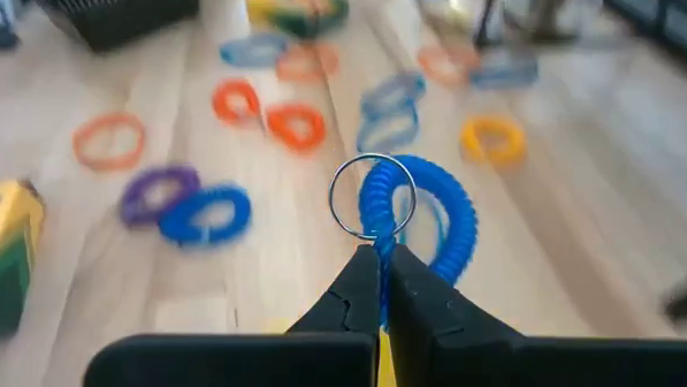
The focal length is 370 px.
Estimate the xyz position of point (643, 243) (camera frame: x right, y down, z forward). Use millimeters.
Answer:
(206, 34, 248)

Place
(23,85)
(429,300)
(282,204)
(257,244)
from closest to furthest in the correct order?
(429,300) → (257,244) → (282,204) → (23,85)

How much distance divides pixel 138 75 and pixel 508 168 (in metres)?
0.355

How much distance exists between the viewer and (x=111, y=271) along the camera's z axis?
0.233 m

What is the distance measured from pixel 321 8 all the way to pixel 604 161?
317 millimetres

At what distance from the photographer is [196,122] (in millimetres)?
323

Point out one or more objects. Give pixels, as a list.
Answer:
- blue coil band [428, 221]

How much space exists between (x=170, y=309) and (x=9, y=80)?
31.8 centimetres

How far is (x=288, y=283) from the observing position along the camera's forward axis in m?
0.228

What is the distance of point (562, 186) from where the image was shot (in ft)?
0.919

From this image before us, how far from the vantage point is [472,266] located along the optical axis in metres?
0.235

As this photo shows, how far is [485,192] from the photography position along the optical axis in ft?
0.903

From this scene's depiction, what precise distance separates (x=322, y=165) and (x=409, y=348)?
0.746 feet

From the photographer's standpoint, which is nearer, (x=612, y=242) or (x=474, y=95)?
(x=612, y=242)

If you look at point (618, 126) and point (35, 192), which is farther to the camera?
point (618, 126)

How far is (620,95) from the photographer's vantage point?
1.177 ft

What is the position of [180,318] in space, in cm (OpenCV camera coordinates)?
(-9.3, 7.2, 21.4)

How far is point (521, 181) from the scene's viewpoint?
0.283m
